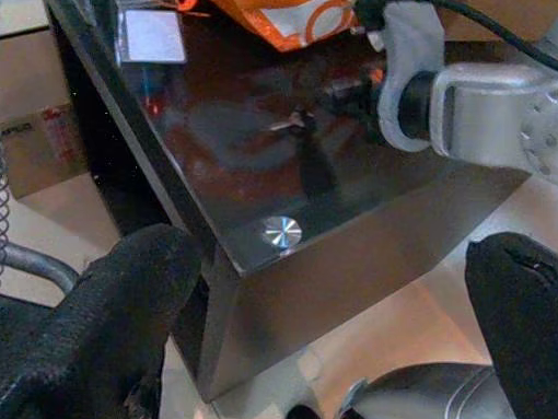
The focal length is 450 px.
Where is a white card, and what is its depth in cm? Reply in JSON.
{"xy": [153, 35], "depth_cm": 42.7}
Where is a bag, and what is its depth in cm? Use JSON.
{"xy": [292, 0], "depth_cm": 42.0}
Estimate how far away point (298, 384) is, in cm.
80.6
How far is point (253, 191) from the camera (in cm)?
35.9
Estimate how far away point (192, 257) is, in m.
0.10
